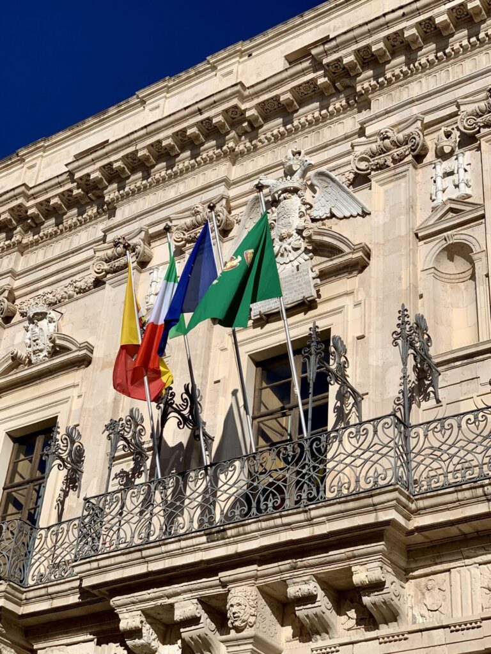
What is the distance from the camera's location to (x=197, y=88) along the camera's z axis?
15.6 metres

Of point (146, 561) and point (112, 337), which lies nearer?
point (146, 561)

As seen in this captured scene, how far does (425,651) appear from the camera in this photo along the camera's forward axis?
342 inches

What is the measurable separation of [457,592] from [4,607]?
483 centimetres

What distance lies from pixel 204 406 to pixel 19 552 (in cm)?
261

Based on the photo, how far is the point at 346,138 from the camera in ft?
43.0

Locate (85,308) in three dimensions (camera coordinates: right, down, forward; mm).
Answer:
(-2211, -260, 14703)

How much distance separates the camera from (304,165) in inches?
514

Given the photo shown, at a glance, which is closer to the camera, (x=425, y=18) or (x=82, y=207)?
(x=425, y=18)

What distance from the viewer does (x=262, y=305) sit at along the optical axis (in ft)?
40.8

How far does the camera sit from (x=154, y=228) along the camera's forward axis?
14.4m

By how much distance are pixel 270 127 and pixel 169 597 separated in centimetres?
661

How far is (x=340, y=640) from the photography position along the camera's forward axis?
9242 millimetres

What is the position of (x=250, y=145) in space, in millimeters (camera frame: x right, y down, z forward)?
(72, -2394, 14062)

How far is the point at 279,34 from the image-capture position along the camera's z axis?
1498 centimetres

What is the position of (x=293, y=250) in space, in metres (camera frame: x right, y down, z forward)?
(0.57, -0.90, 12.51)

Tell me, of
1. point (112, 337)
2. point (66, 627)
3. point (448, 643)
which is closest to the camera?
point (448, 643)

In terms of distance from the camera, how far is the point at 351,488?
998 centimetres

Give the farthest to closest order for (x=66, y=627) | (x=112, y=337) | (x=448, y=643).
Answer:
1. (x=112, y=337)
2. (x=66, y=627)
3. (x=448, y=643)

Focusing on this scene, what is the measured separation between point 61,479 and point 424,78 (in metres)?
6.55

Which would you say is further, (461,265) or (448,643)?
(461,265)

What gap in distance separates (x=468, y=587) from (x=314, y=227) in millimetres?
5114

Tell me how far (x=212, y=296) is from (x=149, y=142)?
4.18 metres
